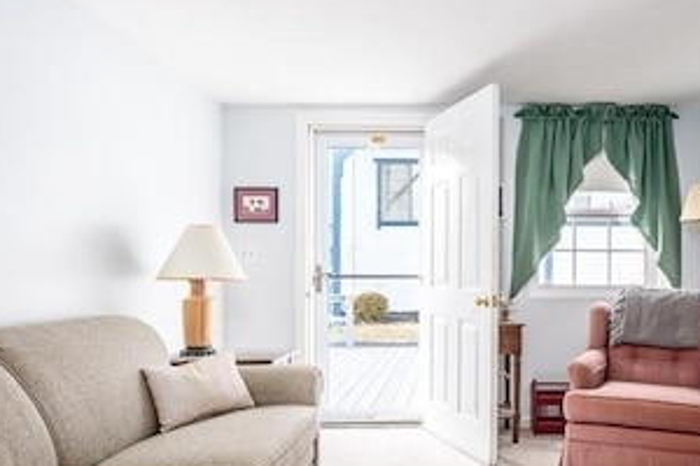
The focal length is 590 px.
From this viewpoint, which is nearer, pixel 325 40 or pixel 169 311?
pixel 325 40

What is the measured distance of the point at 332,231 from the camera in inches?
187

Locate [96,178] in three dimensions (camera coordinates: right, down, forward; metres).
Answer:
(-1.09, -0.22, 3.05)

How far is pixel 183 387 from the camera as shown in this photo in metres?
2.48

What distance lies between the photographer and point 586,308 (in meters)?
3.84

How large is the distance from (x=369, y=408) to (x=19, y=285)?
2.57 metres

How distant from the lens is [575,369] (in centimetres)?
274

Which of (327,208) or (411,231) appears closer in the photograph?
(327,208)

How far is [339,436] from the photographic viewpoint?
3.75 meters

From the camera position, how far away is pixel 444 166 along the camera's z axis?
12.3 ft

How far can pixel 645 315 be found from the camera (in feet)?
9.67

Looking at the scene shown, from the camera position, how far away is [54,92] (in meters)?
2.80

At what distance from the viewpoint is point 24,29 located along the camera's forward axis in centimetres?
264

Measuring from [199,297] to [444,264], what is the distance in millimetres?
1432

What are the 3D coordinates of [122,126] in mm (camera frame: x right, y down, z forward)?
(-1041, -486, 3258)

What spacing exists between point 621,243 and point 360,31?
2299mm

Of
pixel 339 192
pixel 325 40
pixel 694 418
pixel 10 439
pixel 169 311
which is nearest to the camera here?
pixel 10 439

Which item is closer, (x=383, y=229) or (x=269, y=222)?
(x=269, y=222)

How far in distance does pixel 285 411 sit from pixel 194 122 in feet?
7.04

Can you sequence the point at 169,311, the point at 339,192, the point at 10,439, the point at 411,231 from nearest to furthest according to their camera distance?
1. the point at 10,439
2. the point at 169,311
3. the point at 339,192
4. the point at 411,231

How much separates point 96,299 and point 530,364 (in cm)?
262

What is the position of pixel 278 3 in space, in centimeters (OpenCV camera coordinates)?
(-25, -95, 276)

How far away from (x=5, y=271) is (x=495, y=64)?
2.45m
